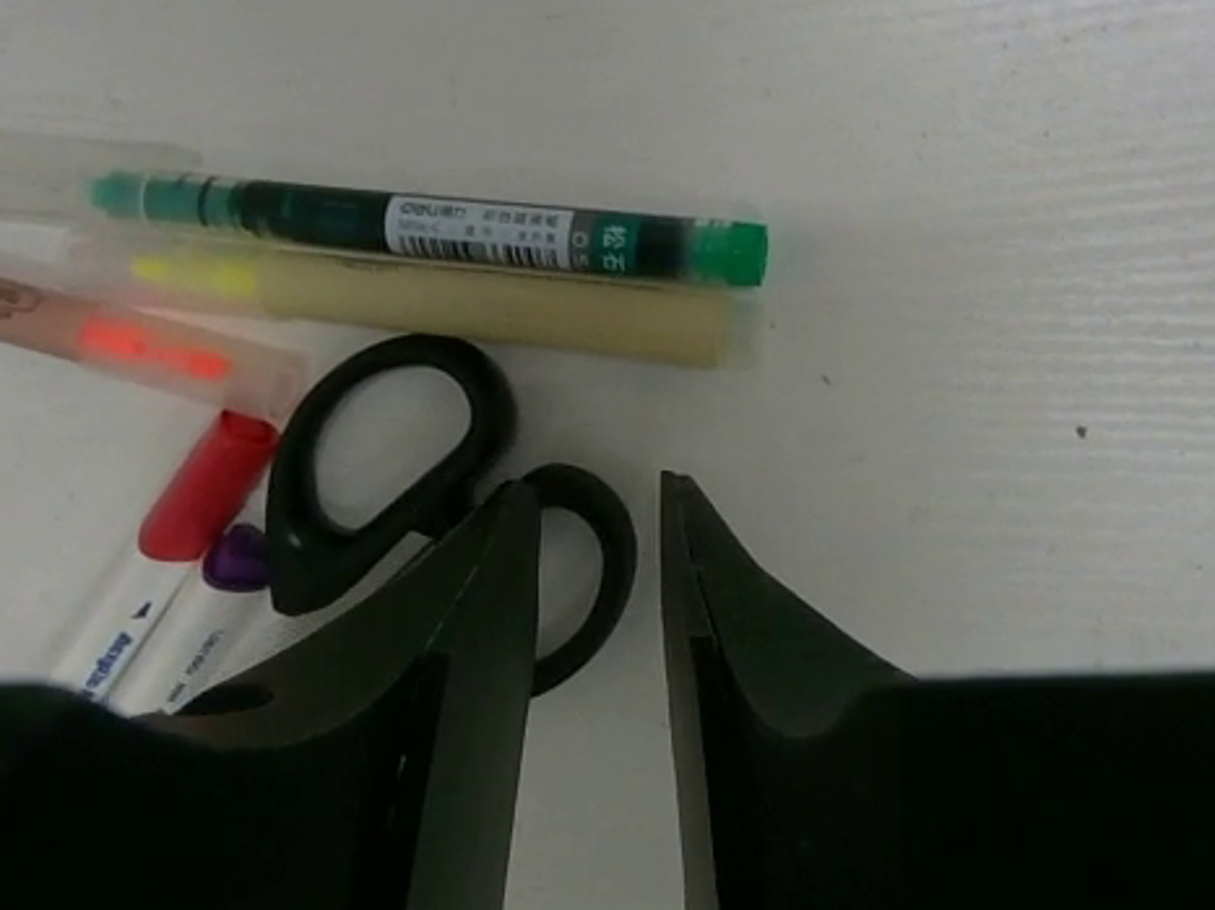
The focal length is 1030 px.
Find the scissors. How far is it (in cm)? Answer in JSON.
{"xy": [321, 555], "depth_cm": 17.8}
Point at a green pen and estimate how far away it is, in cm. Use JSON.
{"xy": [14, 175], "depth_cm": 17.9}
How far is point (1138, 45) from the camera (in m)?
0.14
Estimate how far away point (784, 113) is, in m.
0.15
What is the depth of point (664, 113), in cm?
15.4
